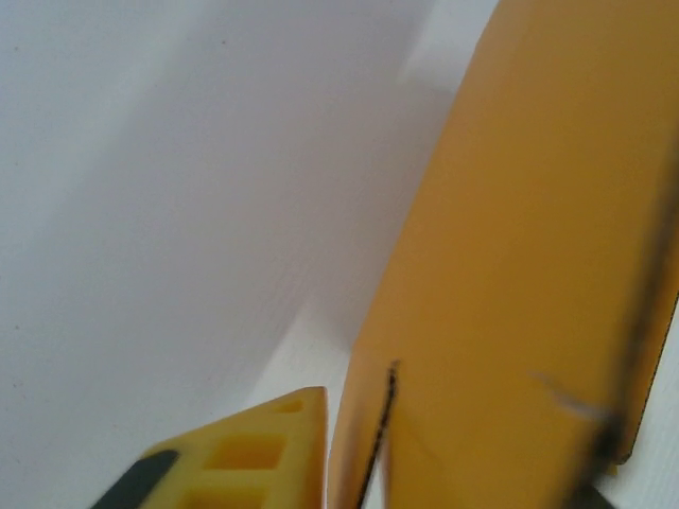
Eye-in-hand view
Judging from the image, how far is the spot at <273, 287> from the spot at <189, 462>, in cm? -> 14 cm
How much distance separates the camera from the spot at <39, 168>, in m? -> 0.21 m
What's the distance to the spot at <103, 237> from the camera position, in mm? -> 203 mm
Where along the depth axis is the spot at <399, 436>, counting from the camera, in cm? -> 7 cm
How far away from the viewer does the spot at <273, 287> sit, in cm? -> 20 cm
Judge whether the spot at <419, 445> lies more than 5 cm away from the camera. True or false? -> true
